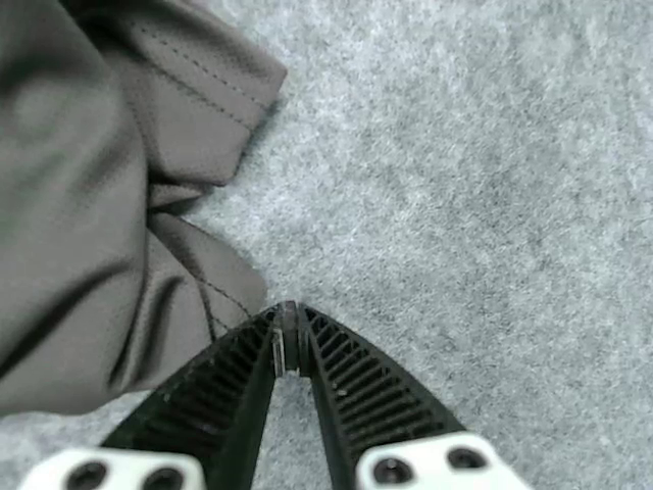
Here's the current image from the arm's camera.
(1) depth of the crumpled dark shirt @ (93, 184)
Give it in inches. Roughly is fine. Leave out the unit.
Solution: 5
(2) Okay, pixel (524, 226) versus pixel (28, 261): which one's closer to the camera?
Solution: pixel (28, 261)
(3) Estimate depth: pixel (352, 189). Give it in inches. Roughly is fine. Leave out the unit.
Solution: 6
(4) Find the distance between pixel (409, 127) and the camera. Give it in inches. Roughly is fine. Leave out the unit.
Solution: 6
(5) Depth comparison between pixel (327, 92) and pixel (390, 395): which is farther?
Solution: pixel (327, 92)
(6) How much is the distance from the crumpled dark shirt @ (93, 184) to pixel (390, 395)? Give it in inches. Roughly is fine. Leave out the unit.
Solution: 3
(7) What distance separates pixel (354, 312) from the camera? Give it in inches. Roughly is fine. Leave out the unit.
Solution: 7
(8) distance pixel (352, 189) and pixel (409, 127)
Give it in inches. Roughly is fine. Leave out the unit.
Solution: 1
